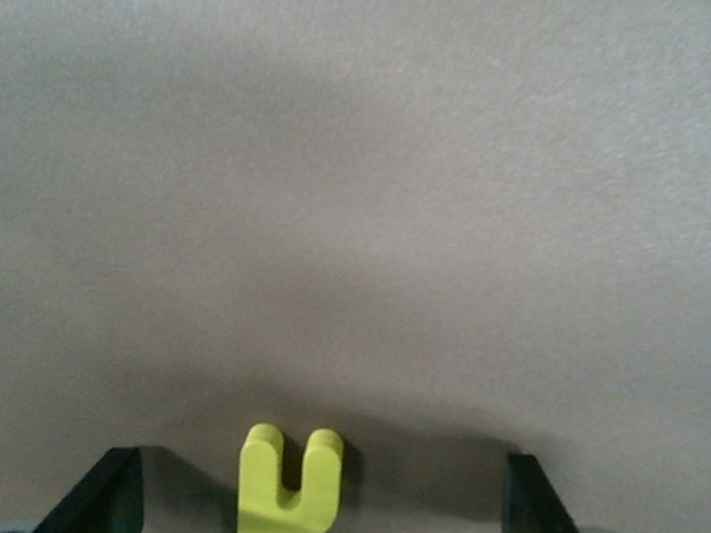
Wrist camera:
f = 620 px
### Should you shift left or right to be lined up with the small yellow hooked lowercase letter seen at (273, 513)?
Left

